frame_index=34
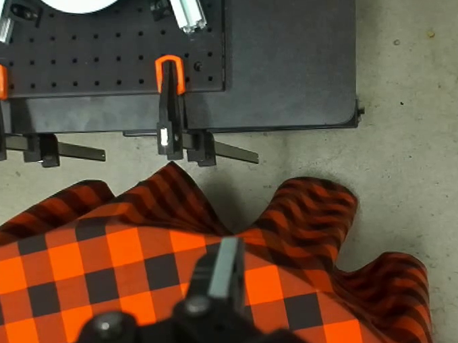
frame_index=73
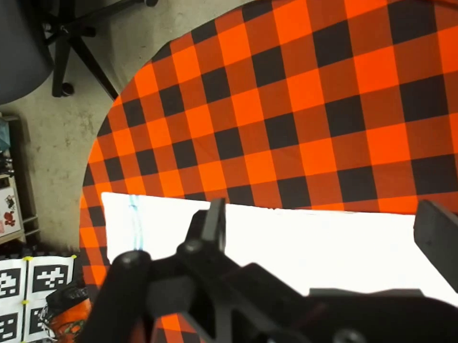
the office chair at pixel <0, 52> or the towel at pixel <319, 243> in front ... The towel
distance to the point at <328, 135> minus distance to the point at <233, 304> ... 12.5 in
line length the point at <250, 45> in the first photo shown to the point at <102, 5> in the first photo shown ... 6.2 in
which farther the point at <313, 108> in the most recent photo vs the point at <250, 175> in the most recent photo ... The point at <250, 175> in the most recent photo
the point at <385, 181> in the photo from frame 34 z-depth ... 49.2 in
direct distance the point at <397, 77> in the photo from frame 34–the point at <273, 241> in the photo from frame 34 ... 31.0 in
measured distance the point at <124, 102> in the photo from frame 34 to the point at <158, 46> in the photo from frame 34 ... 2.9 in
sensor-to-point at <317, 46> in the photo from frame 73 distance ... 15.5 in
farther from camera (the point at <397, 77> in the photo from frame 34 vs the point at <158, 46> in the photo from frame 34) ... The point at <397, 77> in the photo from frame 34
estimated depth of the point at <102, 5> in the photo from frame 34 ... 21.2 in
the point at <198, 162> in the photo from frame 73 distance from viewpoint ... 20.6 in
